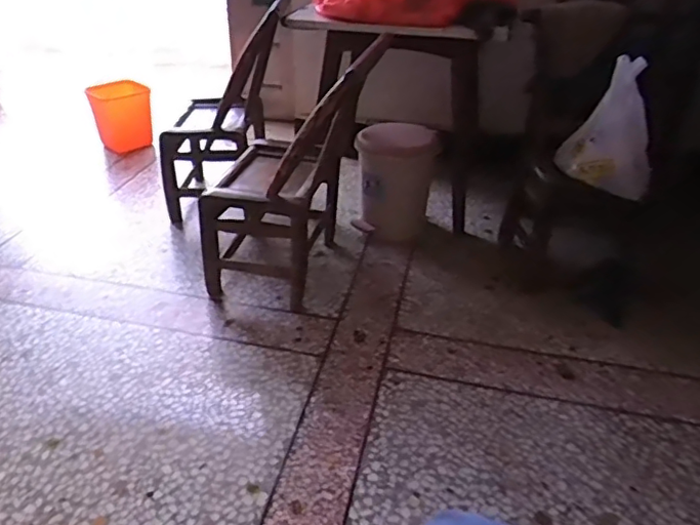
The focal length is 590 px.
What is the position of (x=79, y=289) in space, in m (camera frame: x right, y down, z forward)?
(-0.774, 0.078, 1.647)

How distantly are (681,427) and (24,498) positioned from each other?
1.30 m

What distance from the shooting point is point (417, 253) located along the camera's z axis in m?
1.83

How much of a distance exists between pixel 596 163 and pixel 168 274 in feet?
3.84

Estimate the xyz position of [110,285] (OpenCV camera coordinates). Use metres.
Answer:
(-0.691, 0.066, 1.665)

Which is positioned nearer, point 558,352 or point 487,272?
point 558,352

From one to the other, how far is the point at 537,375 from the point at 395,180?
0.74 metres

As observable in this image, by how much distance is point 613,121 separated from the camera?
132.8cm

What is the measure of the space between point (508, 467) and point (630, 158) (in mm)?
731

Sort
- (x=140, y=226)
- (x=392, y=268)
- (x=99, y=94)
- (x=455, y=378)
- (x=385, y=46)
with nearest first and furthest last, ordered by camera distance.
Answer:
(x=455, y=378), (x=385, y=46), (x=392, y=268), (x=140, y=226), (x=99, y=94)

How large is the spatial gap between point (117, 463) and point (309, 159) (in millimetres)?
910

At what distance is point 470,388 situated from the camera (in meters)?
1.33

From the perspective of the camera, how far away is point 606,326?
154.6 centimetres

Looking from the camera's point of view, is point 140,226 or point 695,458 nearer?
point 695,458

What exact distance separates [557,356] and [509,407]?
221 millimetres

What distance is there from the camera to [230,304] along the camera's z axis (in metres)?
1.60

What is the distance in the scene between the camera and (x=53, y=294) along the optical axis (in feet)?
5.33

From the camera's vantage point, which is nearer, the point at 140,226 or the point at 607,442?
the point at 607,442

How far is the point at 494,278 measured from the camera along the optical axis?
5.562 feet

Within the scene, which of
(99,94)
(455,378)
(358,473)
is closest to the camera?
(358,473)

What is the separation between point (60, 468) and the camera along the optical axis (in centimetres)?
111.3

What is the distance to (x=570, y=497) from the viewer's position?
1.10 metres

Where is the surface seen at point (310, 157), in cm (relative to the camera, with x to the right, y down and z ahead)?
(-11.1, -29.1, 162.7)
